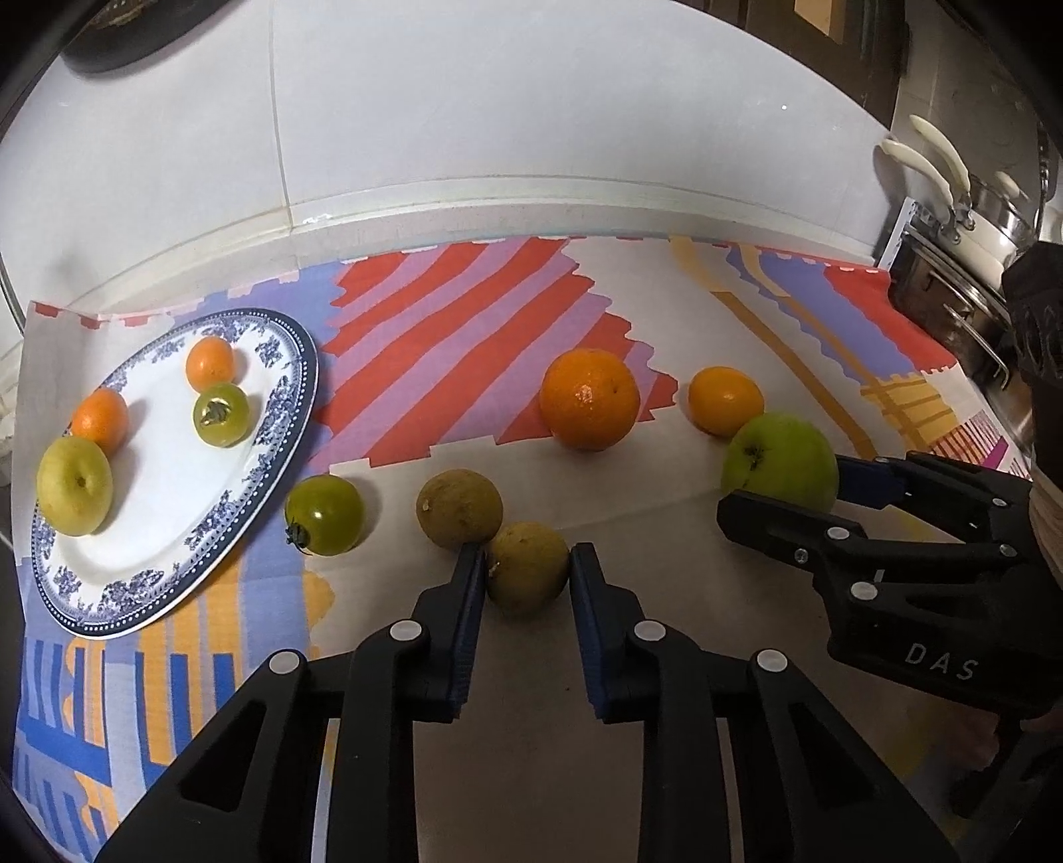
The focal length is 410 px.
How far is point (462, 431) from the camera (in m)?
0.174
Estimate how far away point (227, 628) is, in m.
0.107
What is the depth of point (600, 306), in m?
0.251
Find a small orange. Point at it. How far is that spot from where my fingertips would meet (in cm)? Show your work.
Where the fingertips would meet: at (526, 557), depth ≈ 13.1 cm
Small orange: at (588, 397), depth ≈ 15.0 cm
Ahead = object depth − fingertip depth = 15.0 − 13.1 = 1.9 cm
Right of the fingertips ≈ 2.3 cm
Down from the fingertips ≈ -5.5 cm
Total distance = √(ahead² + right² + down²) = √(1.9² + 2.3² + (-5.5)²) = 6.3 cm
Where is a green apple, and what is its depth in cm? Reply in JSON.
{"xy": [776, 457], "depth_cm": 12.2}
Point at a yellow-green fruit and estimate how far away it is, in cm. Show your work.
Position in the image: (459, 504)
Edges: (418, 520), (499, 496)
Span in the image = √((499 − 418)² + (520 − 496)²) = 84 px
Actual span ≈ 2.8 cm
Distance from the camera = focal length × actual span ÷ span in the image = 410 × 2.8 ÷ 84 = 13.7 cm
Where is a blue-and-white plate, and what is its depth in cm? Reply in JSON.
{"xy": [186, 498], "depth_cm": 13.5}
